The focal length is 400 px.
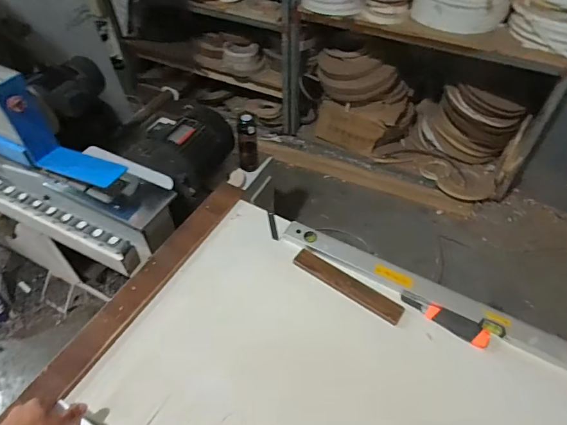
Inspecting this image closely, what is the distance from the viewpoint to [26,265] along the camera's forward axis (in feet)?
5.59

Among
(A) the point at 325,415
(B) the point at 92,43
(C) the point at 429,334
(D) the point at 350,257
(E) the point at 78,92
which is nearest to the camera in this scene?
(A) the point at 325,415

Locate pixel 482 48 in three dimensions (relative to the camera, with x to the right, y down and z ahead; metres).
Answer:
(0.859, -0.707, 1.706)

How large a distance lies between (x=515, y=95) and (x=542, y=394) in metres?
1.53

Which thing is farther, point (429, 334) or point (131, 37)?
point (131, 37)

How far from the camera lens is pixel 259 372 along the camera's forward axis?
2.512ft

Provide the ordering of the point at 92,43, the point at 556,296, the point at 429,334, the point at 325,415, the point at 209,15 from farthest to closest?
the point at 209,15 → the point at 556,296 → the point at 92,43 → the point at 429,334 → the point at 325,415

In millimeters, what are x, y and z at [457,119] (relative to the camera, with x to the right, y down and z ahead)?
(925, -496, 2103)

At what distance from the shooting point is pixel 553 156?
201.6 centimetres

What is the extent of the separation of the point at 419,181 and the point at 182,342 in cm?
174.7

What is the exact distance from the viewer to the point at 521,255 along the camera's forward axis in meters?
2.06

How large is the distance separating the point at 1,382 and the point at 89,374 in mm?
1110

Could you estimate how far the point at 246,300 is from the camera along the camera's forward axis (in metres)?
0.86

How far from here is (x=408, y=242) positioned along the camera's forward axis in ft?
6.64

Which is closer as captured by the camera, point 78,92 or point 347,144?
point 78,92

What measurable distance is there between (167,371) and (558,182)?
82.87 inches

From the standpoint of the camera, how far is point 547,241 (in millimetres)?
2012

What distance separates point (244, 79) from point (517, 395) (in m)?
2.08

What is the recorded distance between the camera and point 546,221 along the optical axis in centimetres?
203.6

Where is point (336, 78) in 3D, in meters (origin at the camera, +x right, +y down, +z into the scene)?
(0.281, -0.712, 2.110)

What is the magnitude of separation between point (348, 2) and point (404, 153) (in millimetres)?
836

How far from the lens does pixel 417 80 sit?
2267 mm
